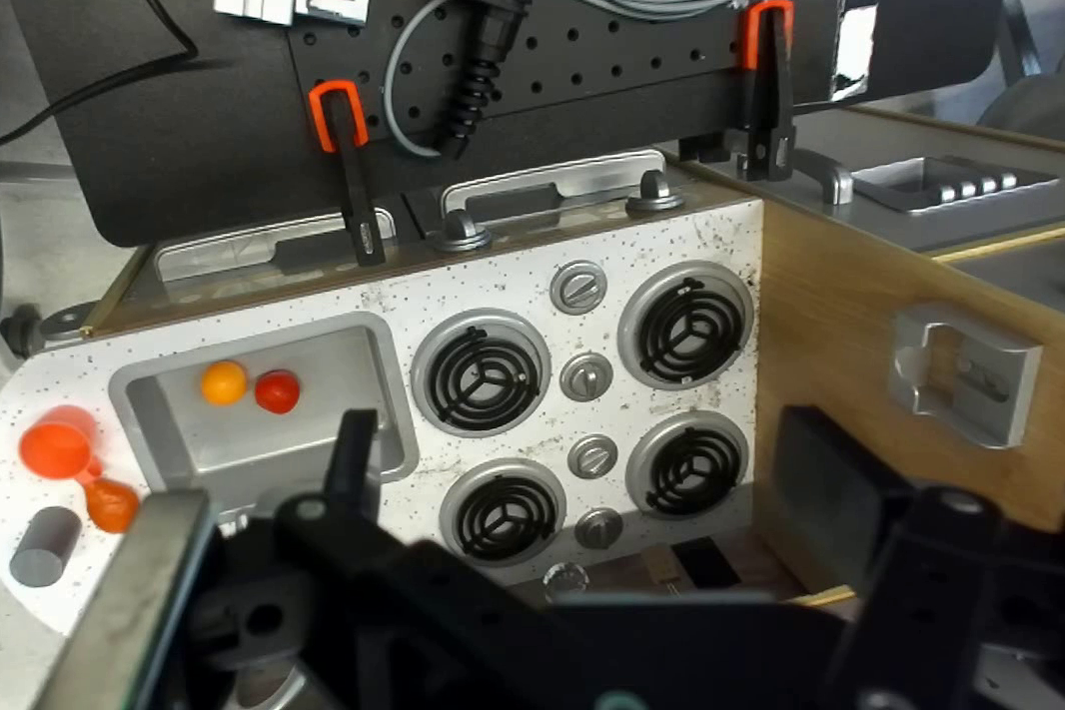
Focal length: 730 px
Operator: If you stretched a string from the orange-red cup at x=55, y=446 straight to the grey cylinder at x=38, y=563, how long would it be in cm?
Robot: 12.4
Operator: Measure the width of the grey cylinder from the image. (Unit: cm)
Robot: 4.8
